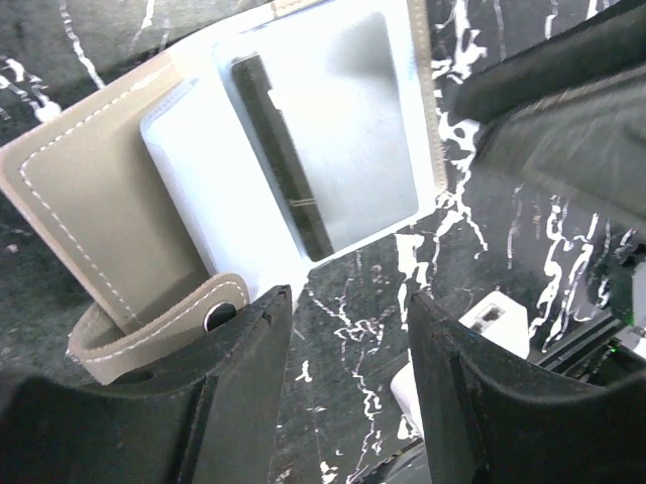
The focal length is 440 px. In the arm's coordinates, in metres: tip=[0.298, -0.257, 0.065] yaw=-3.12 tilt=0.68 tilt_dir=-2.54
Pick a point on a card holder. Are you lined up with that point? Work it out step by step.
Card holder: pixel (75, 173)
Going straight down, the gripper lands at: (300, 255)
Offset right in the image ≈ -0.066 m
Offset up in the image ≈ 0.051 m
Image right, in the arm's axes = (cos(yaw), sin(yaw)) = (cos(-3.12), sin(-3.12)) = (-1.000, -0.022)
Image up, in the arm's axes = (-sin(yaw), cos(yaw)) = (0.022, -1.000)
Move = offset right · image right + offset up · image up = -0.066 · (-1.000, -0.022) + 0.051 · (0.022, -1.000) = (0.067, -0.050) m
Target = tip + move = (0.298, -0.257) + (0.067, -0.050) = (0.365, -0.307) m
Length of the move = √(0.067² + (-0.050)²) = 0.084 m
Lined up (within 0.02 m)? 0.084 ≥ 0.02, so no
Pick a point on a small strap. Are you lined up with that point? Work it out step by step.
Small strap: pixel (111, 353)
Going straight down, the gripper lands at: (300, 255)
Offset right in the image ≈ -0.071 m
Offset up in the image ≈ 0.015 m, ignoring height (the point only appears below the landing spot because of the viewpoint)
Image right, in the arm's axes = (cos(yaw), sin(yaw)) = (cos(-3.12), sin(-3.12)) = (-1.000, -0.022)
Image up, in the arm's axes = (-sin(yaw), cos(yaw)) = (0.022, -1.000)
Move = offset right · image right + offset up · image up = -0.071 · (-1.000, -0.022) + 0.015 · (0.022, -1.000) = (0.071, -0.013) m
Target = tip + move = (0.298, -0.257) + (0.071, -0.013) = (0.369, -0.270) m
Length of the move = √(0.071² + (-0.013)²) = 0.072 m
Lined up (within 0.02 m)? 0.072 ≥ 0.02, so no
